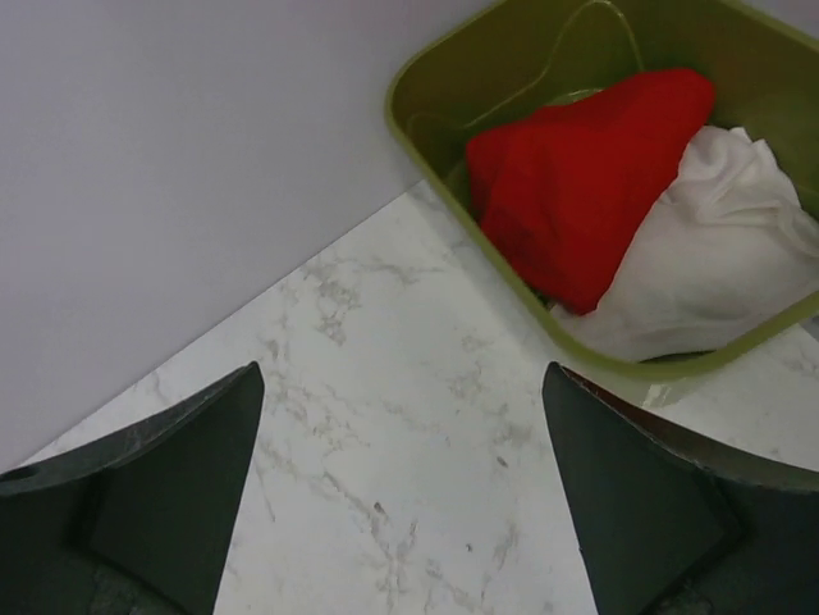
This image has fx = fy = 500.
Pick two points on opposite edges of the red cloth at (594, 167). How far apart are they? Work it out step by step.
Physical span ≈ 14.7 cm
Edge pixels: (519, 121), (652, 203)
Apparent span = √((652 − 519)² + (203 − 121)²) = 156 px
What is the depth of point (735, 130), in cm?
44.5
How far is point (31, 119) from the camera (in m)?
0.392
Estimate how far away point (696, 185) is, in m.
0.440
